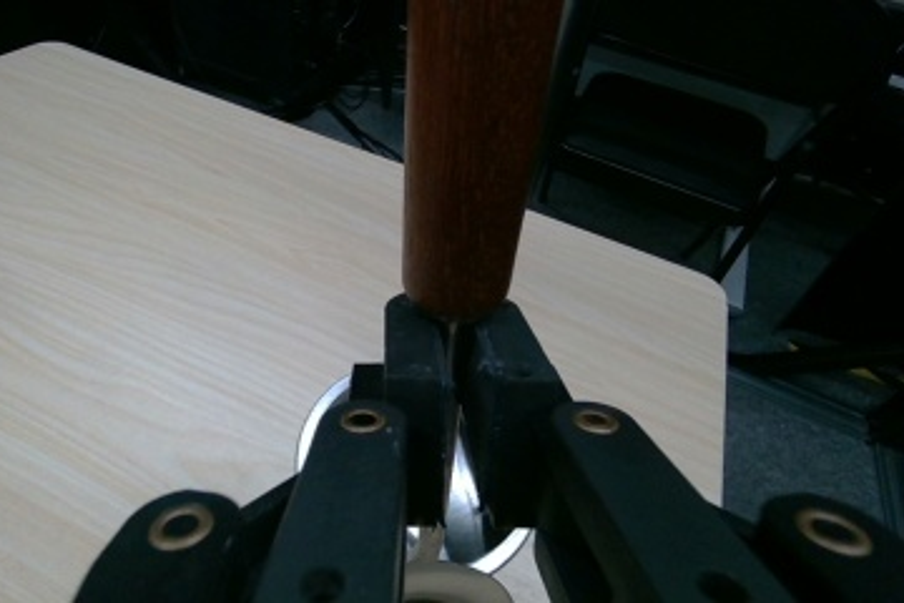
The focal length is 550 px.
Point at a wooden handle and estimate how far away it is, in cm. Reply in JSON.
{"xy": [483, 43], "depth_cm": 6.6}
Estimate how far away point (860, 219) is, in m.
1.786
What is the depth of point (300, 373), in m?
0.374
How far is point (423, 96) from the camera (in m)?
0.073
